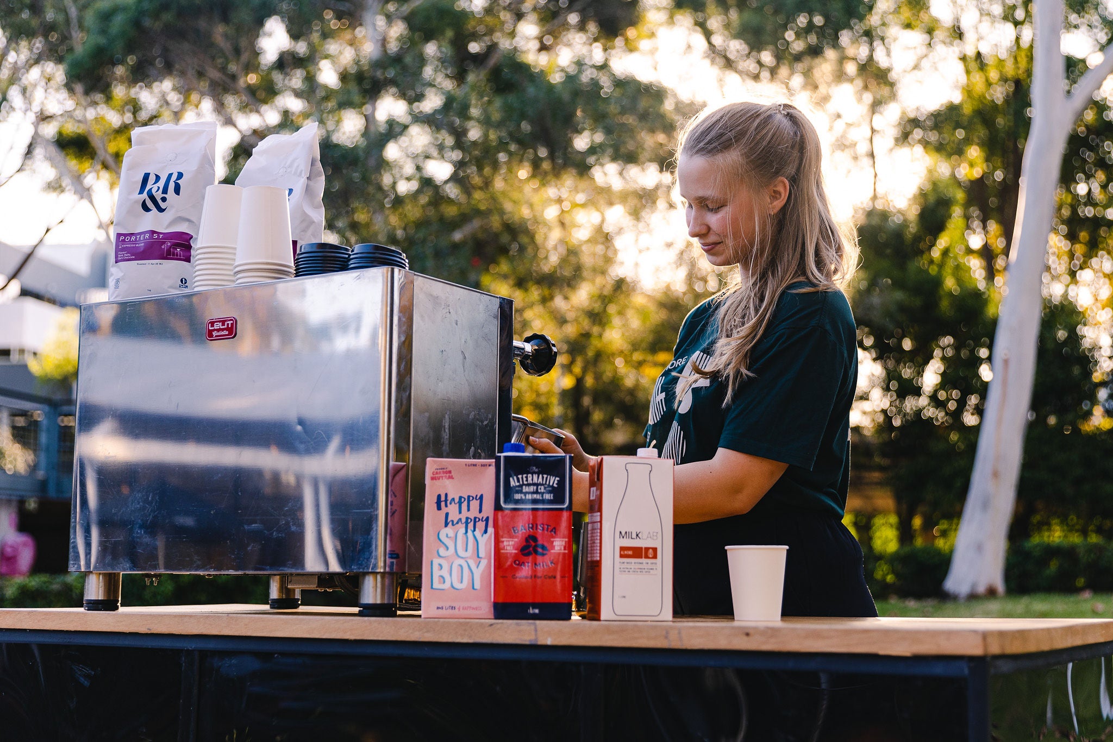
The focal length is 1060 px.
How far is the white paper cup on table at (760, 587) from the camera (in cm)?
118.1
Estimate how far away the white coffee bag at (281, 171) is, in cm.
171.6
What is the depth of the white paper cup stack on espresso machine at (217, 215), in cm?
158.8
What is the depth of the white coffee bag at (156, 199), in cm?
167.8
